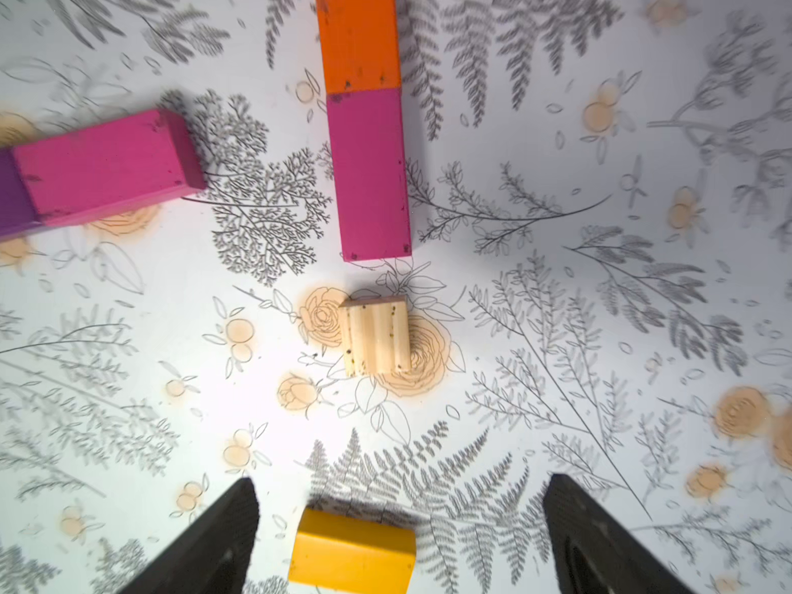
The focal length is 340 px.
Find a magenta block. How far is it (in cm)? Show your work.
Position in the image: (362, 114)
Endpoints: (334, 177), (404, 171)
Apparent size = √((404 - 334)² + (177 - 171)²) = 70 px
Real size ≈ 2.8 cm
Depth = focal length · real size / apparent size = 340 · 2.8 / 70 = 13.6 cm
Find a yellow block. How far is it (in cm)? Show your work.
Position in the image: (352, 555)
Endpoints: (294, 543), (413, 569)
Apparent size = √((413 - 294)² + (569 - 543)²) = 122 px
Real size ≈ 5.9 cm
Depth = focal length · real size / apparent size = 340 · 5.9 / 122 = 16.4 cm
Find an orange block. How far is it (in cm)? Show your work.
Position in the image: (359, 19)
Endpoints: (321, 44), (397, 37)
Apparent size = √((397 - 321)² + (44 - 37)²) = 76 px
Real size ≈ 2.8 cm
Depth = focal length · real size / apparent size = 340 · 2.8 / 76 = 12.5 cm
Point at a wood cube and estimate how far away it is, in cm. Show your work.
Position in the image: (376, 348)
Endpoints: (372, 298), (378, 373)
Apparent size = √((378 - 372)² + (373 - 298)²) = 75 px
Real size ≈ 3.2 cm
Depth = focal length · real size / apparent size = 340 · 3.2 / 75 = 14.5 cm
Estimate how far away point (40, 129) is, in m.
0.141
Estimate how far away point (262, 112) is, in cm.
14.3
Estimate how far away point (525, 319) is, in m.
0.162
